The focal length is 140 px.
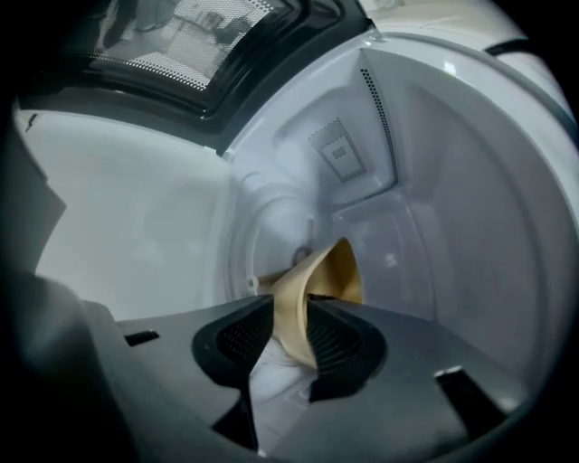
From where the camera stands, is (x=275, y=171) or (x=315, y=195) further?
(x=315, y=195)

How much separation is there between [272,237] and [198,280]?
0.10 m

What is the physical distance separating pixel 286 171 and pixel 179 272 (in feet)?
0.69

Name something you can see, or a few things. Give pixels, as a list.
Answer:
- tan container (330, 271)
- open microwave (434, 181)

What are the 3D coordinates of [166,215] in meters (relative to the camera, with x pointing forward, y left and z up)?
(0.115, 0.128, 0.014)

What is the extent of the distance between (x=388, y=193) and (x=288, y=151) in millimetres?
235

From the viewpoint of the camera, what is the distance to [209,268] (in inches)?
5.12

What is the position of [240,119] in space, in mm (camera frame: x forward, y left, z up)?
(139, 62, 138)

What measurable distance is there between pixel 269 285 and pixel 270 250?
0.04 metres

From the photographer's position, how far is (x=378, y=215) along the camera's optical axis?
28.7 centimetres

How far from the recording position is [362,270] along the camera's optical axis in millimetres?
288

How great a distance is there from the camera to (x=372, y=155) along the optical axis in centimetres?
20.6

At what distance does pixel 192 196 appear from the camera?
13.9 cm

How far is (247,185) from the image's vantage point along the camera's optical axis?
6.74 inches

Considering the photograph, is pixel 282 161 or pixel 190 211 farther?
pixel 282 161

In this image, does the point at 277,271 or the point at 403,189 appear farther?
the point at 403,189

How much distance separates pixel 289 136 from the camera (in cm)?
16.5

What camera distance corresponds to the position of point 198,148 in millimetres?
153
